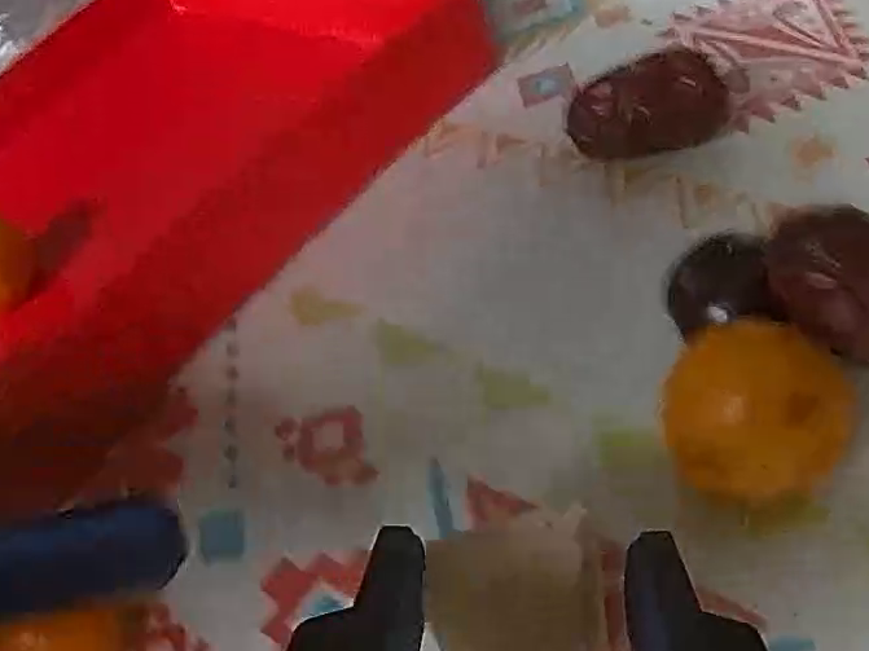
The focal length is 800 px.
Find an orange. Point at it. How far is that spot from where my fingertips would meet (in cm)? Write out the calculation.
Where the fingertips would meet: pixel (524, 565), depth ≈ 12.9 cm
Orange: pixel (756, 408), depth ≈ 12.2 cm
Ahead = object depth − fingertip depth = 12.2 − 12.9 = -0.7 cm
Right of the fingertips ≈ 3.7 cm
Down from the fingertips ≈ -2.7 cm
Distance = √(ahead² + right² + down²) = √((-0.7)² + 3.7² + (-2.7)²) = 4.6 cm
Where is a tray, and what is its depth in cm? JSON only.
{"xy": [194, 121], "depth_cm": 27.6}
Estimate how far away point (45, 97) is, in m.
0.328
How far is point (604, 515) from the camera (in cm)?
14.9
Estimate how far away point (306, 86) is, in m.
0.270
